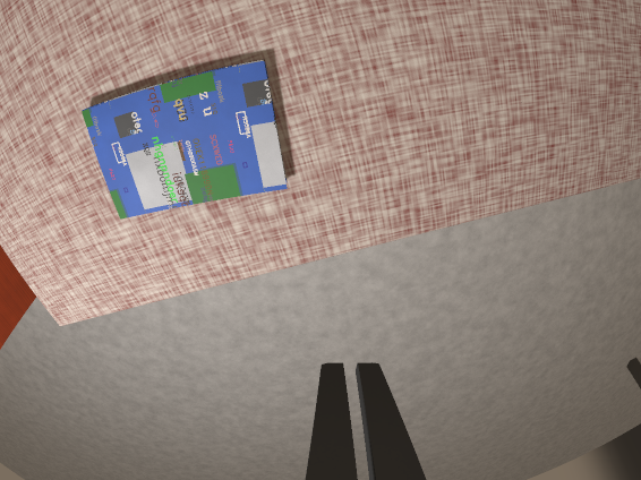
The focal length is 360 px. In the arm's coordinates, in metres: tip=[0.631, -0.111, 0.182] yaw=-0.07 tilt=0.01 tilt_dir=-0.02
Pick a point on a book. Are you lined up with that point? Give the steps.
Book: at (189, 140)
Going straight down, the gripper lands at: (305, 137)
Error right in the picture ≈ -0.106 m
Error up in the picture ≈ 0.003 m
Picture right, in the arm's axes = (cos(yaw), sin(yaw)) = (cos(-0.07), sin(-0.07)) = (0.998, -0.070)
Picture up, in the arm's axes = (-sin(yaw), cos(yaw)) = (0.070, 0.998)
Move = error right × picture right + error up × picture up = -0.106 × (0.998, -0.070) + 0.003 × (0.070, 0.998) = (-0.106, 0.010) m
Goal = tip + move = (0.631, -0.111) + (-0.106, 0.010) = (0.525, -0.101) m
Length of the move = √((-0.106)² + 0.010²) = 0.106 m
Lined up (within 0.02 m)? 0.106 ≥ 0.02, so no
